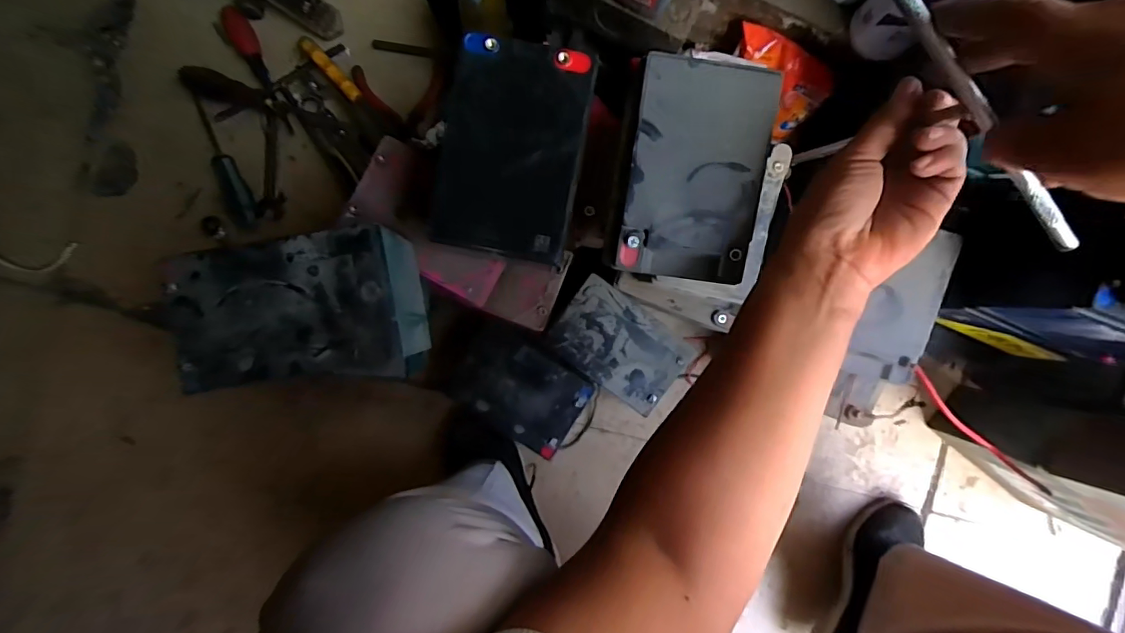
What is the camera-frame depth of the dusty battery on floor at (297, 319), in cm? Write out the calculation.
Edges: (164, 319), (426, 299)
True span across the view: about 20.2 cm
Span in pixels = sqrt((426 - 164)^2 + (319 - 299)^2) = 263 px
Focal length: about 480 px
Distance from the camera = focal length * true span / span in pixels = 480 * 20.2 / 263 = 36.9 cm
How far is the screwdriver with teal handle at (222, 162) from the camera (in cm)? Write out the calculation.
Edges: (198, 96), (249, 229)
True span across the view: about 17.9 cm
Span in pixels = sqrt((249 - 198)^2 + (229 - 96)^2) = 142 px
Distance from the camera = focal length * true span / span in pixels = 480 * 17.9 / 142 = 60.5 cm
